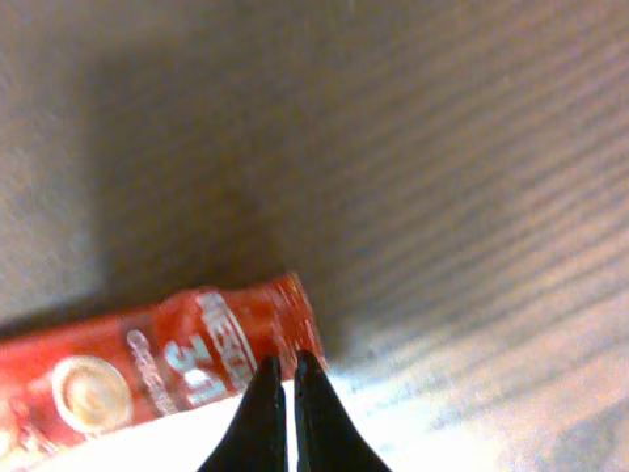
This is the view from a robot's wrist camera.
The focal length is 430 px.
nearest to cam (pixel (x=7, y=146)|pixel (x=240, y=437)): pixel (x=240, y=437)
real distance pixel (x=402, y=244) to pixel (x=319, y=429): 0.055m
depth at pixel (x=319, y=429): 0.062m
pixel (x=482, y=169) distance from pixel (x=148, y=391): 0.094m
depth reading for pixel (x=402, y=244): 0.106m
